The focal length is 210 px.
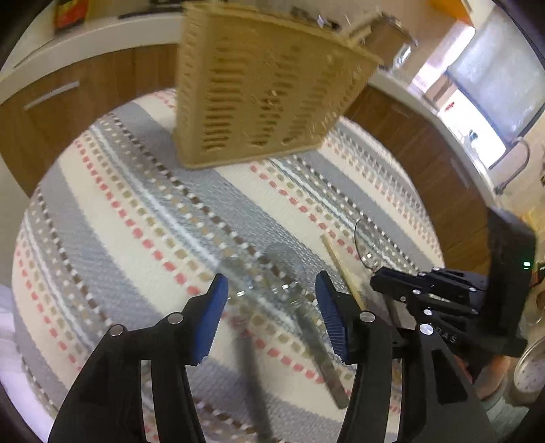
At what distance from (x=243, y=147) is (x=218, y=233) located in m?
0.09

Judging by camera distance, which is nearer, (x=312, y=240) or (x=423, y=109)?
(x=312, y=240)

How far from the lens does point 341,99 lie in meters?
0.18

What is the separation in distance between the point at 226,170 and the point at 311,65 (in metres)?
0.13

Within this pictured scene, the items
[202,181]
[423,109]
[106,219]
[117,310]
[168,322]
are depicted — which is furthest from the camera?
[423,109]

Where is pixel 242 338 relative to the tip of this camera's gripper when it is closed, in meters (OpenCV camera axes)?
(-0.022, 0.049, 0.008)

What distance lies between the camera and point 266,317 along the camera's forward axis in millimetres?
151

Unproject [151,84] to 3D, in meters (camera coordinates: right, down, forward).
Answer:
(-0.220, -0.258, 0.270)

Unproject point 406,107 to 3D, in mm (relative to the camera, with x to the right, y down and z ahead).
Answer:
(477, -420, 546)

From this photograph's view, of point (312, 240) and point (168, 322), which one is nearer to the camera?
point (168, 322)

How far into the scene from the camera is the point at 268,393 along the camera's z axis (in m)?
0.12

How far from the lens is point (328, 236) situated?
0.20 metres

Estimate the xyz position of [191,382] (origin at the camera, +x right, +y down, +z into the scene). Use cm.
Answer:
(-5.8, 11.2, 11.0)

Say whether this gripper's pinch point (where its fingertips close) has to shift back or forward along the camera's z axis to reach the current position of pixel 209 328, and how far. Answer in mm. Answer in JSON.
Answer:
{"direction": "back", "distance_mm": 45}

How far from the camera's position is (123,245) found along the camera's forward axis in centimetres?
13.5

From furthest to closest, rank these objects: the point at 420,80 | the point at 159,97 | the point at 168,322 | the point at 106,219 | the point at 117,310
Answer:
the point at 420,80
the point at 159,97
the point at 106,219
the point at 117,310
the point at 168,322

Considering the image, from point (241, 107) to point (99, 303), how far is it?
0.19 metres

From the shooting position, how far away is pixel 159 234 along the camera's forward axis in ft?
0.49

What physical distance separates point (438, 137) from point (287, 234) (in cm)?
92.6

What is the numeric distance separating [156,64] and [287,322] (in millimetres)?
419

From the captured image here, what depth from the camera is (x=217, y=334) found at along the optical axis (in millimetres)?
134

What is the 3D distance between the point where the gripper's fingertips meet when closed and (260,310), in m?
0.04

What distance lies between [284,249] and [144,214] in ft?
0.41

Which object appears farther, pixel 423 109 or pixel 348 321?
pixel 423 109

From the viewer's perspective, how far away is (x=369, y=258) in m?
0.21

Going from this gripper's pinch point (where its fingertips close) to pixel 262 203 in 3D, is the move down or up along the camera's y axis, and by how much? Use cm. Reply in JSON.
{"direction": "up", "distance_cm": 5.5}

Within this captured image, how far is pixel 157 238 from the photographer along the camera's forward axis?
0.487 ft
